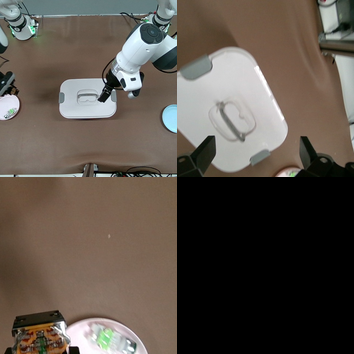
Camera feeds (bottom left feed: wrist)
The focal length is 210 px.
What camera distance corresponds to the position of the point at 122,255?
15.91 inches

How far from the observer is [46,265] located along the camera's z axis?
0.381 m

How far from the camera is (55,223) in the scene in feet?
1.278

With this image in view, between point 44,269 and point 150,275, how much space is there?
0.194 metres

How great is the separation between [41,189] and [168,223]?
24.2 centimetres

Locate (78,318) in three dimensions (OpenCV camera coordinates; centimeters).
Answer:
(-1.9, 9.6, 38.2)

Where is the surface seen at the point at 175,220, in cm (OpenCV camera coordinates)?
(15.8, -8.2, 42.5)

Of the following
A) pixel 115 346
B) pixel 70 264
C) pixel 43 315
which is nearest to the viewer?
pixel 43 315

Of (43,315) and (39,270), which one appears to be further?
(39,270)

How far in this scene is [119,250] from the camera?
40.4 cm

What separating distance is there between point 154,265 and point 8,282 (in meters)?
0.268

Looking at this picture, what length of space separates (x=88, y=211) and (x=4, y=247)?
0.165 meters

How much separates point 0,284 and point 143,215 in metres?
0.291

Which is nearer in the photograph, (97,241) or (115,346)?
(115,346)

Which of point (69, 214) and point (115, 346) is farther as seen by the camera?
point (69, 214)

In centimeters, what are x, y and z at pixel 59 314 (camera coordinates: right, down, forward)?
(-2.0, 3.4, 14.6)

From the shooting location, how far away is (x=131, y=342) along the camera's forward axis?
0.368 metres

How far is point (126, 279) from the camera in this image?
40.2 cm

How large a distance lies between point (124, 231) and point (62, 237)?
0.113 m

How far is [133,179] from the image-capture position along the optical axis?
41.9 cm

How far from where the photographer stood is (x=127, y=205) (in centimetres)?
41.3

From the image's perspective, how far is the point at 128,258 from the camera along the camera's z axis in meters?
0.405

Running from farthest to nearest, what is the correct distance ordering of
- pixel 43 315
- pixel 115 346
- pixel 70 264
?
pixel 70 264
pixel 115 346
pixel 43 315
